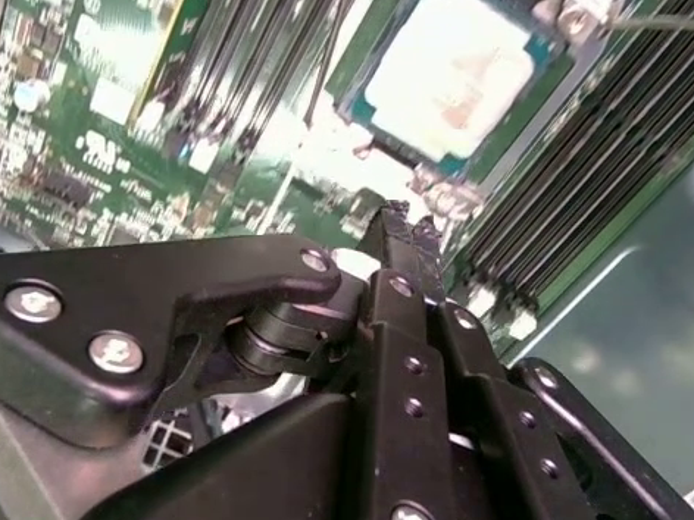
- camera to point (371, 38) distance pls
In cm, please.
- Approx. 19.0 centimetres.
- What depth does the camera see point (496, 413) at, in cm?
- Approx. 9.2 centimetres.
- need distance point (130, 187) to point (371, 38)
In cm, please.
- Approx. 10.6 centimetres.
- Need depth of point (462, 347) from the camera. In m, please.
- Approx. 0.113 metres.
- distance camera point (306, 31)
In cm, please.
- Approx. 19.0 centimetres.
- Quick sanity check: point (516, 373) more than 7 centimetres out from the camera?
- Yes.
